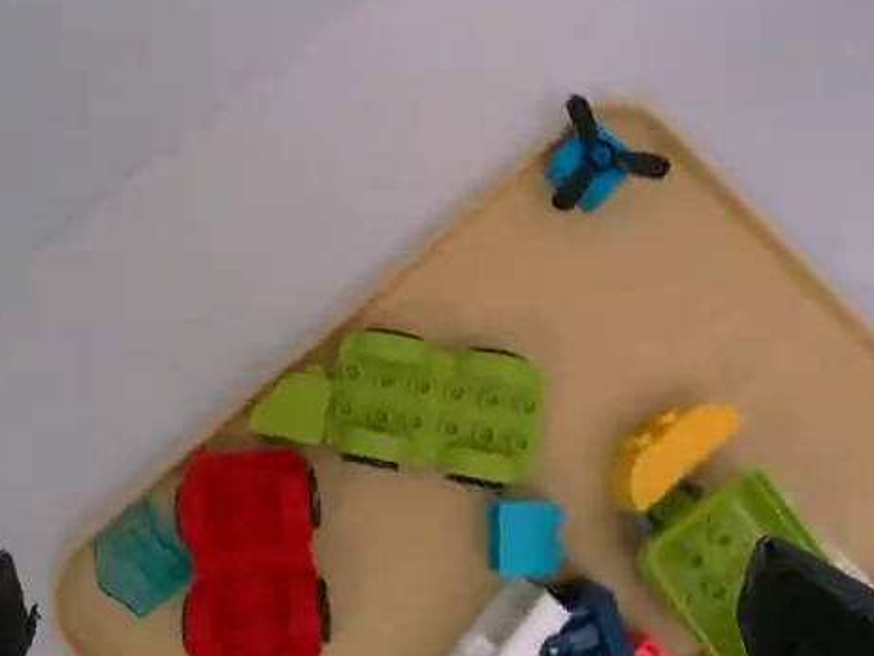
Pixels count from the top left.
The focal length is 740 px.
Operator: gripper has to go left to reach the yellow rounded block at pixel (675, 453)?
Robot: Nope
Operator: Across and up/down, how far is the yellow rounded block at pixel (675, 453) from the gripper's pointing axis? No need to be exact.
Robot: 13 cm right; 12 cm down
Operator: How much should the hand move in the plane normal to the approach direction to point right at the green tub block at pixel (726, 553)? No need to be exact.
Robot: 15 cm right; 16 cm down
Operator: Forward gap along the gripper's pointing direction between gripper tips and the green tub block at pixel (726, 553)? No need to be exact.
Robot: 17 cm
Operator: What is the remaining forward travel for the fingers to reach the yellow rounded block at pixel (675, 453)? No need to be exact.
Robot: 20 cm
